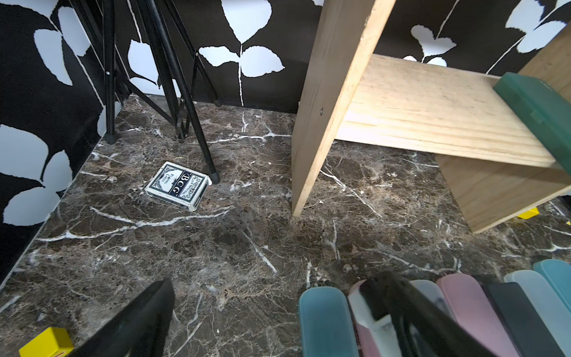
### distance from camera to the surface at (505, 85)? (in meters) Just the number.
0.331

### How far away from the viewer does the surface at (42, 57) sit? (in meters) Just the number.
0.348

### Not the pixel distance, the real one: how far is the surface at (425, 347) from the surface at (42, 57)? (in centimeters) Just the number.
58.6

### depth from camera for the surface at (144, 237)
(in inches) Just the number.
13.8

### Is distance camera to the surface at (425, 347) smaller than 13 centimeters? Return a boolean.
true

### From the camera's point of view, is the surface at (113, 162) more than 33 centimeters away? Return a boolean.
true

